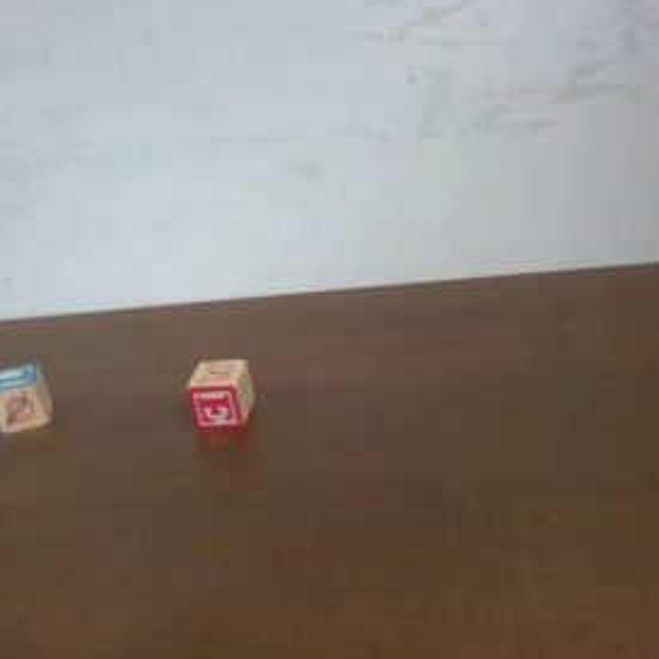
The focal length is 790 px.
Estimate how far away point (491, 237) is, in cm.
61.0
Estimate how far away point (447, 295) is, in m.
0.599
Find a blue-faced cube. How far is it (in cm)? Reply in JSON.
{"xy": [15, 394], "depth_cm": 48.6}
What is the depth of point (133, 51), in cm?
55.4
